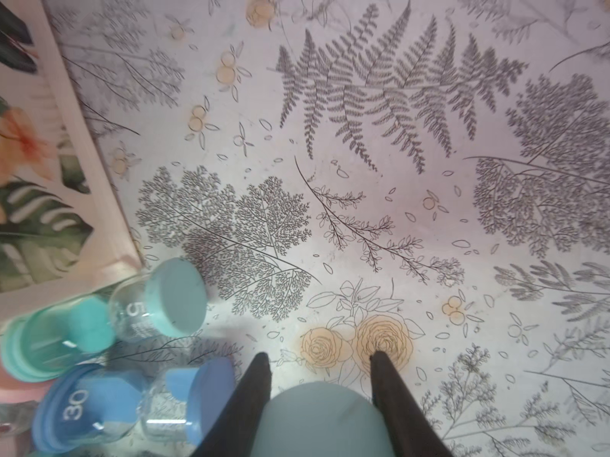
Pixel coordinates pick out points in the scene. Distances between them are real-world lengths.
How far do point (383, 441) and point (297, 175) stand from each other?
0.138 meters

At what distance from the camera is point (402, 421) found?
0.064 metres

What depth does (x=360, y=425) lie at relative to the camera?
0.234ft

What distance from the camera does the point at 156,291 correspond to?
0.143 meters

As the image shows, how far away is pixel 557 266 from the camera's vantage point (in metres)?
0.156

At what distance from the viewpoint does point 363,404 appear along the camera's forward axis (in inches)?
3.07

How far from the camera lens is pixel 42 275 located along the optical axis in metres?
0.159

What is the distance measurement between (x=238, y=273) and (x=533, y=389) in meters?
0.209

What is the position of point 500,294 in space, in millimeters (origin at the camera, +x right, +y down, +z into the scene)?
(128, 41, 161)

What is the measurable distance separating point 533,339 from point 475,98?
151mm

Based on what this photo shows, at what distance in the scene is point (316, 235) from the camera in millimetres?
173

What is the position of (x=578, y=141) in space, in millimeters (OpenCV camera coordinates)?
(174, -51, 151)

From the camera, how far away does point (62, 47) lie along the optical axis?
0.190 m

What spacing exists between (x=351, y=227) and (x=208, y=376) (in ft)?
0.407
